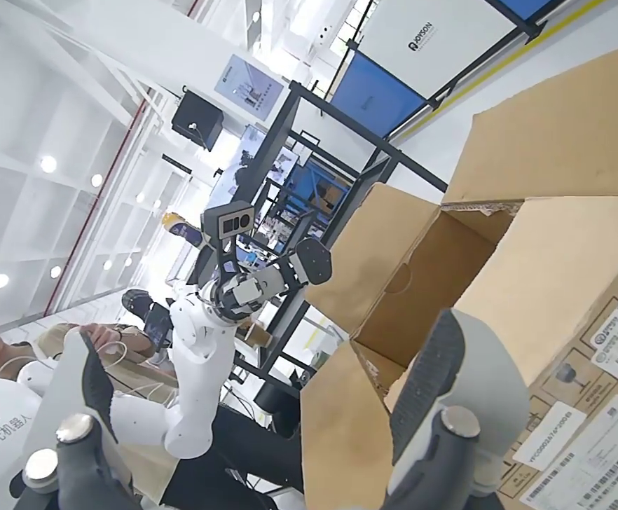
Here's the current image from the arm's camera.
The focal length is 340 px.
Question: which is nearer, the spot at pixel column 563, row 150 or the spot at pixel column 527, row 129
Answer: the spot at pixel column 563, row 150

Question: Along the viewing direction, how far away is the spot at pixel column 611, row 257, in cm?
Answer: about 22 centimeters

Question: Of the spot at pixel column 534, row 451 and the spot at pixel column 168, row 426, which lies nearer to the camera?
Answer: the spot at pixel column 534, row 451

Question: How far is the spot at pixel column 177, row 319 from me, looking through this camera, in cm?
Answer: about 51 centimeters

Question: Give the depth of the spot at pixel column 480, row 20 relative to the camera. Measure in cm.
Answer: about 273 centimeters

Question: If I drew a straight line from the spot at pixel column 611, row 257 to the spot at pixel column 168, row 426, how long would it be, in cm?
Answer: about 63 centimeters

Question: How distant is the spot at pixel column 534, row 451 from the spot at pixel column 480, row 20, in cm?
Answer: about 333 centimeters

